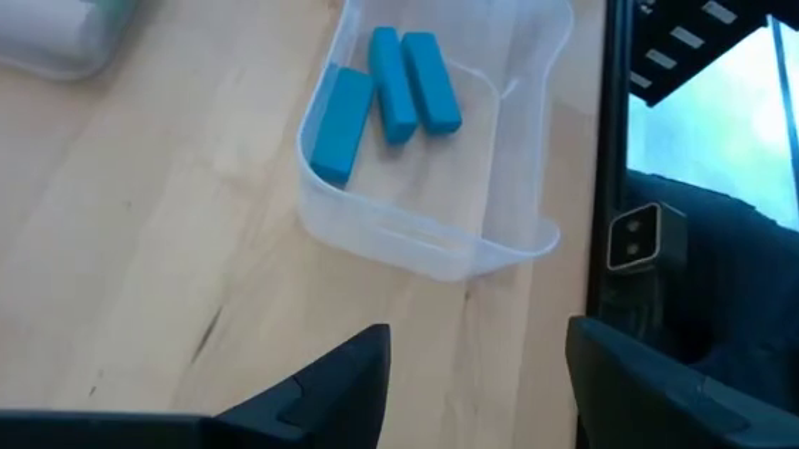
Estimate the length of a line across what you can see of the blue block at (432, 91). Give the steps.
Actual span ≈ 7.8 cm
Endpoints: (414, 32), (446, 134)
Apparent span = √((446 − 414)² + (134 − 32)²) = 107 px
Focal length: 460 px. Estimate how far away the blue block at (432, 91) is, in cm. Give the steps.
Depth = focal length × actual span / apparent span = 460 × 7.8 / 107 = 33.5 cm
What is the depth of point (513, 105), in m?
0.362
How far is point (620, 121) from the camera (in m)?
0.399
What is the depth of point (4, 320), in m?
0.207
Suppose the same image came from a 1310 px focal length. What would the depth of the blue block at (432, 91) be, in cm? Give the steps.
Depth = focal length × actual span / apparent span = 1310 × 7.8 / 107 = 95.5 cm
